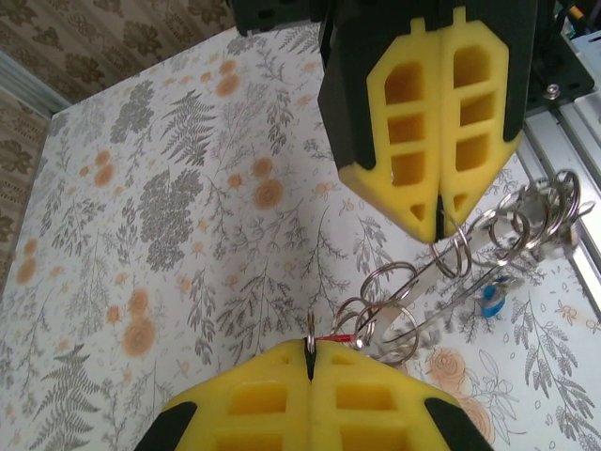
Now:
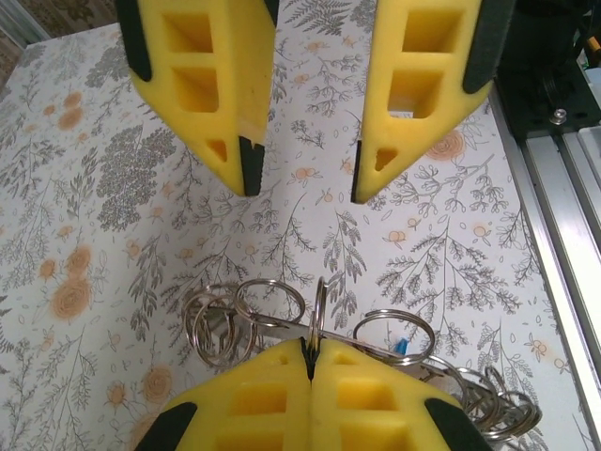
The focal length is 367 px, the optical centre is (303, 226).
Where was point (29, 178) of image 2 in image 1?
[80, 236]
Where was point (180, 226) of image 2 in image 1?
[221, 256]
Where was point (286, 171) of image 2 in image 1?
[307, 189]
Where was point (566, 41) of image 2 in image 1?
[547, 15]
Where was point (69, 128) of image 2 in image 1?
[104, 184]
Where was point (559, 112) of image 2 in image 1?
[551, 87]
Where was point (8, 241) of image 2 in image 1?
[74, 295]
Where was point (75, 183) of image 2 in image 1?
[120, 233]
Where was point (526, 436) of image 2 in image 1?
[570, 394]
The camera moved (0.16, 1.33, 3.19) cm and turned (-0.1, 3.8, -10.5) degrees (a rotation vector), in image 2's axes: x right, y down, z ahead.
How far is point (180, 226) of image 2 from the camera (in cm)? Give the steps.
Match in image 1: (221, 256)
Lens distortion: small
Corrected for the turn = (221, 256) rotated by (0.1, -3.8, 10.5) degrees = (191, 238)
Shift in y = 238 - 226 = 12 px
Pixels from centre = 238 - 226 = 12 px
Depth = (focal length × move down - pixels from centre × move ahead) / shift = (367 × 1.33 - 12 × 3.19) / 12 = (488.11 - 38.28) / 12 = 449.83 / 12 = 37.5 cm
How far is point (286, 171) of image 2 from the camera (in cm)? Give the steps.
Match in image 1: (307, 189)
Lens distortion: small
Corrected for the turn = (307, 189) rotated by (0.1, -3.8, 10.5) degrees = (290, 187)
Shift in y = 187 - 171 = 16 px
Pixels from centre = 187 - 226 = -39 px
Depth = (focal length × move down - pixels from centre × move ahead) / shift = (367 × 1.33 - (-39) × 3.19) / 16 = (488.11 - (-124.41)) / 16 = 612.52 / 16 = 38.3 cm
